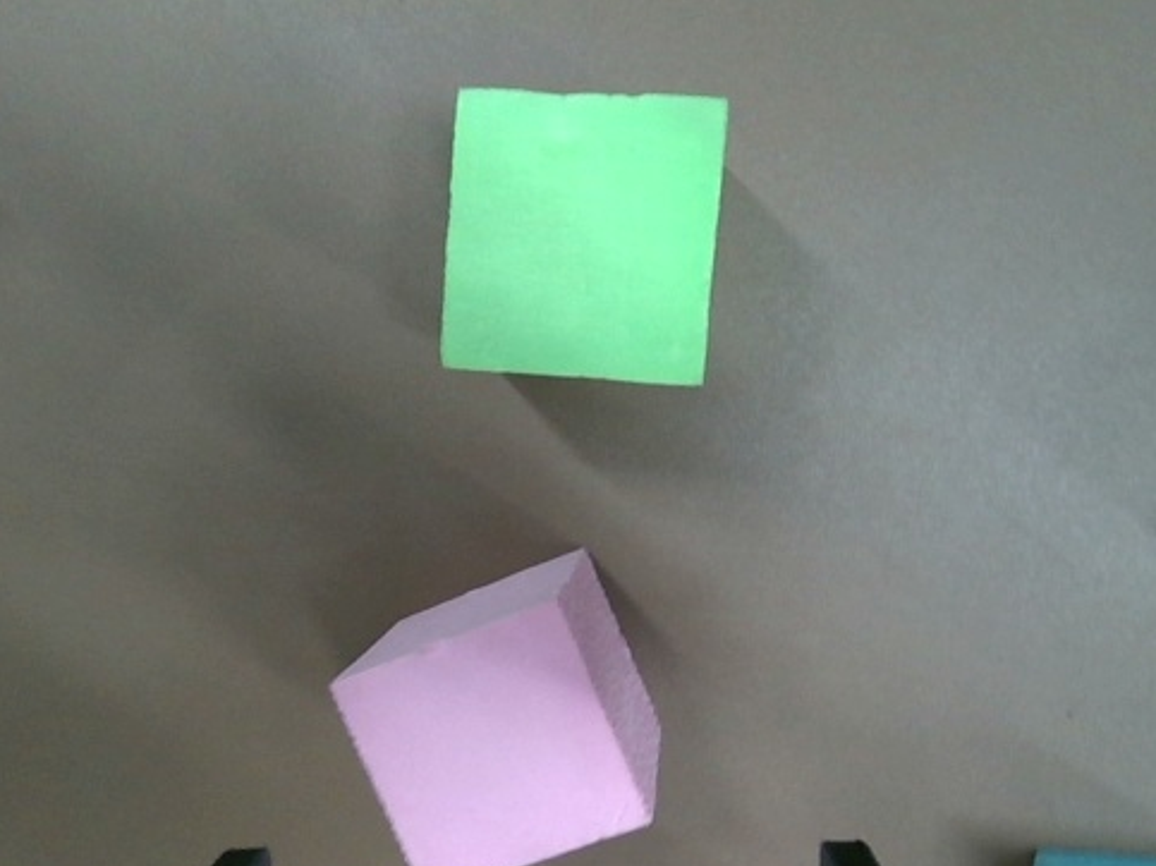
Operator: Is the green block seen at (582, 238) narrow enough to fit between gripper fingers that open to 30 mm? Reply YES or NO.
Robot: NO
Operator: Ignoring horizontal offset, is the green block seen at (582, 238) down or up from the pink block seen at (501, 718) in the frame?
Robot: Up
